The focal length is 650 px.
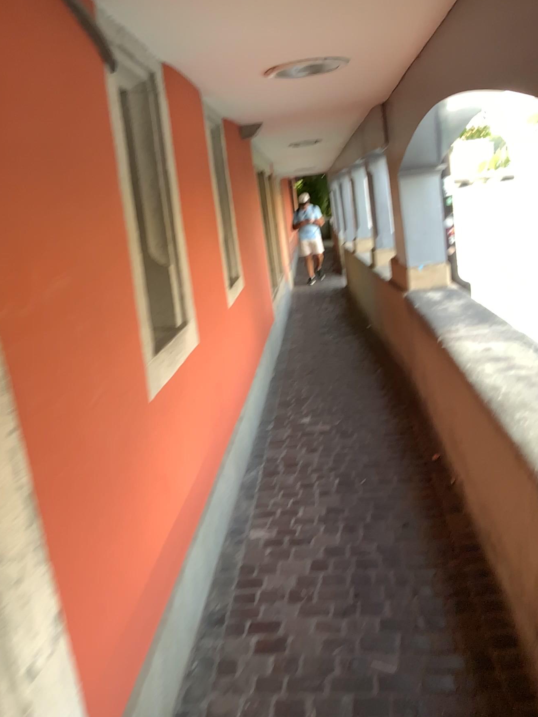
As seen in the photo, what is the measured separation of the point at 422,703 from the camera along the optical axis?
1.84m

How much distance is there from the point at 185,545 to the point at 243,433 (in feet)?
5.23

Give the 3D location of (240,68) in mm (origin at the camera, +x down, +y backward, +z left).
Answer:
(-1248, -2792, 124)

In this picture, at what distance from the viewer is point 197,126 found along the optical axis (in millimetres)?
3243

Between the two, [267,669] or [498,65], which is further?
[267,669]

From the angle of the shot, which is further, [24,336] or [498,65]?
[498,65]

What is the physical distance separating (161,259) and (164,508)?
1.03 meters

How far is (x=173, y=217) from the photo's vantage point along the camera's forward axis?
2.75 meters

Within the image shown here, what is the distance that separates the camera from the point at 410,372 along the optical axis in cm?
440

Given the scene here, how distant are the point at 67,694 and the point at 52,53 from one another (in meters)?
1.42

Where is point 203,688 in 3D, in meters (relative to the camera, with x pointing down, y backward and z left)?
(1.01, -2.00, 0.20)

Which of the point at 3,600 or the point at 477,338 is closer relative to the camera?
the point at 3,600

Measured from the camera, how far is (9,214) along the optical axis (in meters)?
1.27

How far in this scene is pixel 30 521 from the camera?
125 cm

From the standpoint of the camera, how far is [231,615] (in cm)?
235

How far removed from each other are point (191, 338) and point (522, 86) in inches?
65.7

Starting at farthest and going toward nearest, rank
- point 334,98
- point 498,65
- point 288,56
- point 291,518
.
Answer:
point 334,98, point 291,518, point 288,56, point 498,65

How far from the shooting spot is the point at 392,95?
3.75 m

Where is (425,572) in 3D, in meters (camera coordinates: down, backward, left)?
(0.81, -2.46, -0.59)

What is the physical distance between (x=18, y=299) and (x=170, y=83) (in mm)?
1812

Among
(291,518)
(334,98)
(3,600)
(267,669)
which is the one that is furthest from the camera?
(334,98)

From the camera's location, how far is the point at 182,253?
2.77 m

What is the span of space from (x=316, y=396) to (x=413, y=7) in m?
3.07
